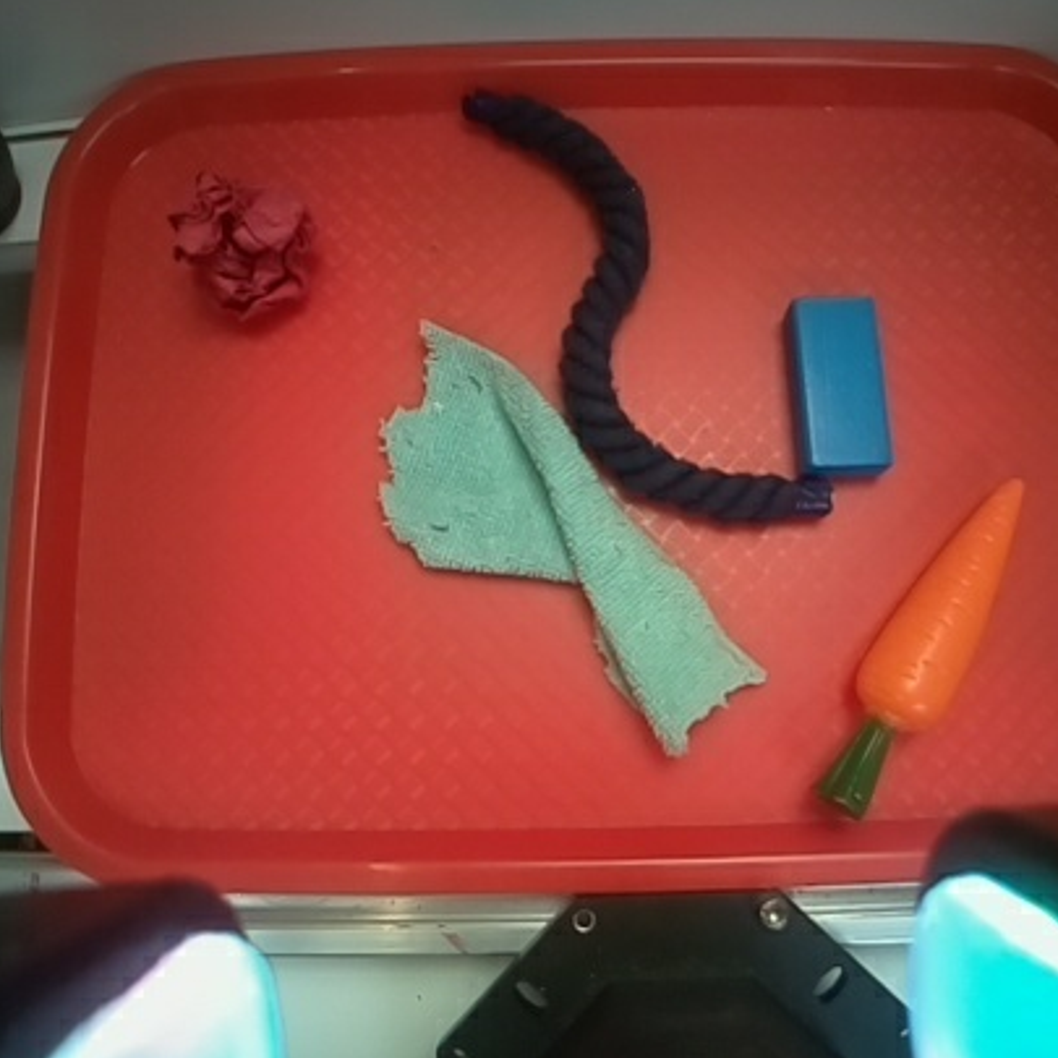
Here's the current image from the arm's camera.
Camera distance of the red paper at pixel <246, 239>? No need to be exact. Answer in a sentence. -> The range from the camera to the red paper at pixel <246, 239> is 304 mm.
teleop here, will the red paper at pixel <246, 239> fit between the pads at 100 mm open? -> Yes.
